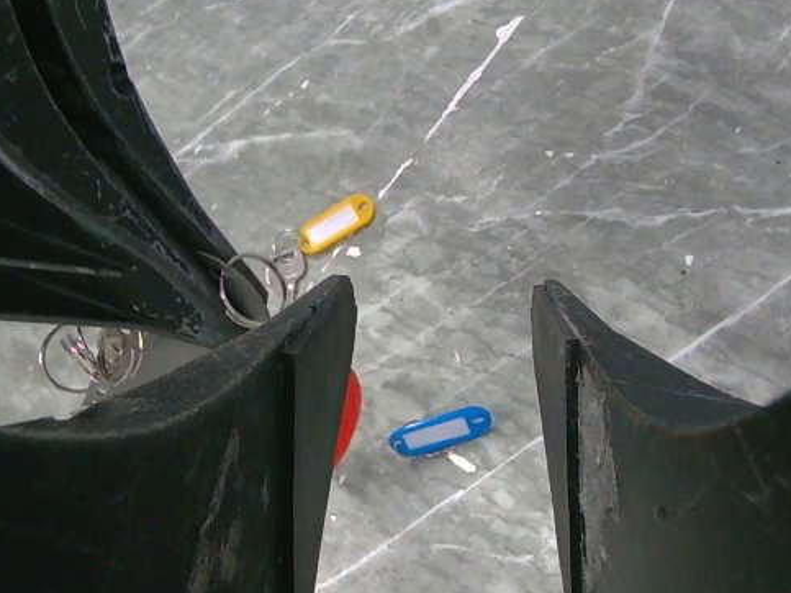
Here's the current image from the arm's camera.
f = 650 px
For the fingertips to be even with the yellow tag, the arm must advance 152 mm.
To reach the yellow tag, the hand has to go left.
